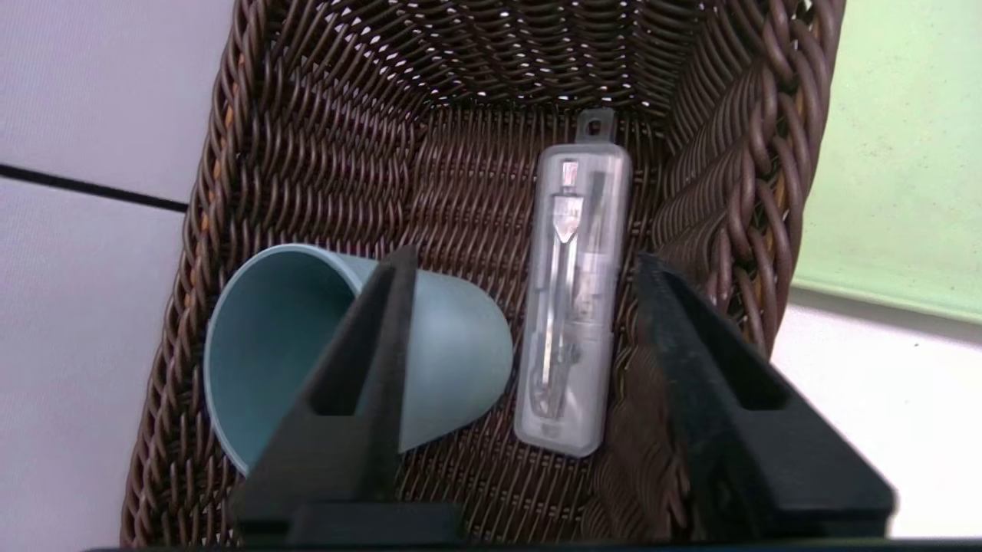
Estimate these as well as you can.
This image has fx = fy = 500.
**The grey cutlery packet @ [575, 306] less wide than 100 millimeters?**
Yes

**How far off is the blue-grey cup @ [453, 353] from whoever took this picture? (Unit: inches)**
6.8 inches

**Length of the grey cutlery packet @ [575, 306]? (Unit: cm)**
15.4 centimeters

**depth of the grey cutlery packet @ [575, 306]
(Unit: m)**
0.215 meters

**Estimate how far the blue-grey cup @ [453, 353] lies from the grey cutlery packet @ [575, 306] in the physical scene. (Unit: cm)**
6.6 centimeters

